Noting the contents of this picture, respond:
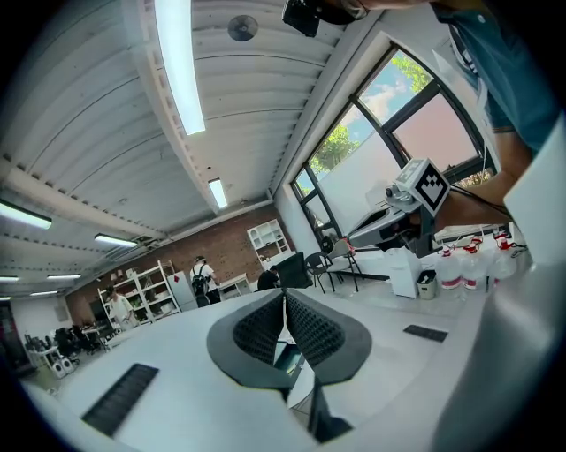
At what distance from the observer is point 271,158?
9.891 feet

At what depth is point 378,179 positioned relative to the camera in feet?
6.15

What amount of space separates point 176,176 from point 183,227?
9.259ft

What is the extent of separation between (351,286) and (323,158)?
277.0cm

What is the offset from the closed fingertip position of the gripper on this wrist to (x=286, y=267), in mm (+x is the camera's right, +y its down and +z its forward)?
(-13, 681, 2050)

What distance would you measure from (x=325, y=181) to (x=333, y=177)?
0.27m

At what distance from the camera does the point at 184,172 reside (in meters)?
2.01

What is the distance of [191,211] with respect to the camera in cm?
348.8

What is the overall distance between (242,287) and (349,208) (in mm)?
3761

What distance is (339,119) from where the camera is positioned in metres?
1.89

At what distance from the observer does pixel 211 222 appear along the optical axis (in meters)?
3.98

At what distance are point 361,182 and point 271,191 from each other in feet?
10.26

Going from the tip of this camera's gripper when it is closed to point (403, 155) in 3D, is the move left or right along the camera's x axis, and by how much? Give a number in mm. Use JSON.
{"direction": "right", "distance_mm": 1553}

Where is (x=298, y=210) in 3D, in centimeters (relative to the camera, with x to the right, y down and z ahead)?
(37.0, -41.8, 405.6)

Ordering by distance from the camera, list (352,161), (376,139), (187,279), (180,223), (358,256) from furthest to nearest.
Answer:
(180,223) > (187,279) > (358,256) > (352,161) > (376,139)

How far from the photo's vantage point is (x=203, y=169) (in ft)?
7.36

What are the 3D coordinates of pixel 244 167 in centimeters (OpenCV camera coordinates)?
(-96.2, -131.1, 285.4)

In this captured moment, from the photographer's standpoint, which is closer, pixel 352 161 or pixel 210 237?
pixel 352 161

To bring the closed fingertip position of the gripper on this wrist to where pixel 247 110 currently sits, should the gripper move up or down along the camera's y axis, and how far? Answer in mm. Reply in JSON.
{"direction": "up", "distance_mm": 1663}

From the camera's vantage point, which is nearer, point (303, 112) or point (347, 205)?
point (303, 112)

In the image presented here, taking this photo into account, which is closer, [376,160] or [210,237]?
[376,160]

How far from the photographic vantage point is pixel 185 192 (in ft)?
8.27

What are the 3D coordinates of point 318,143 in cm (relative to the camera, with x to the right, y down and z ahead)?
(68.6, -171.6, 253.5)

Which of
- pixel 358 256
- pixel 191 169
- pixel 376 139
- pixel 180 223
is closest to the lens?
pixel 376 139

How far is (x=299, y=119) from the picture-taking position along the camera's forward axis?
207.4 cm

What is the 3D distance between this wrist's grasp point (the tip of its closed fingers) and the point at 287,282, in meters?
2.31

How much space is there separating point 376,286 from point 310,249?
2307mm
